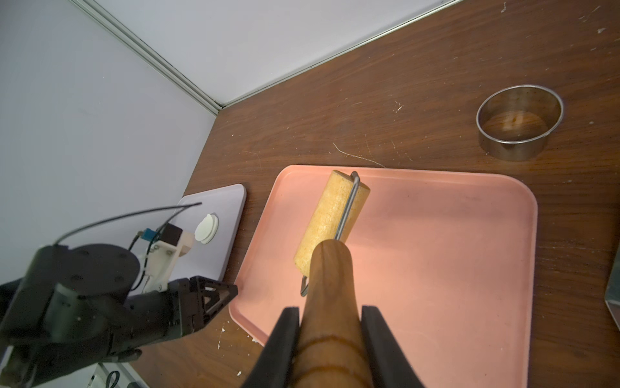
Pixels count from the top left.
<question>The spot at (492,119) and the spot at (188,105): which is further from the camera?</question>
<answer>The spot at (188,105) is deeper.</answer>
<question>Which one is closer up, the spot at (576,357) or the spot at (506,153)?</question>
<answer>The spot at (576,357), it seems.</answer>
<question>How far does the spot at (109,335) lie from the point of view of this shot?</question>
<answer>About 0.22 m from the camera.</answer>
